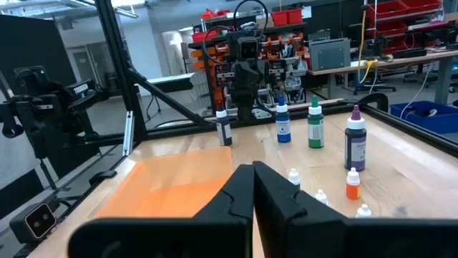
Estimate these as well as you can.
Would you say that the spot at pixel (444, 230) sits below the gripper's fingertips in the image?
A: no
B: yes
B: yes
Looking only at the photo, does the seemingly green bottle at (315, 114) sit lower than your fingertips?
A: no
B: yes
A: no
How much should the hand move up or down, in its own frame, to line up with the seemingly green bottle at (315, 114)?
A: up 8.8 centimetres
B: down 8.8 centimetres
B: down 8.8 centimetres
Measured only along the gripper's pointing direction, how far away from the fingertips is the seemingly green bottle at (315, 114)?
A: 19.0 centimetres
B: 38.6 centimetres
B: 38.6 centimetres
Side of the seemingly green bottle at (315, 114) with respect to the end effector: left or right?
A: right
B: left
A: right
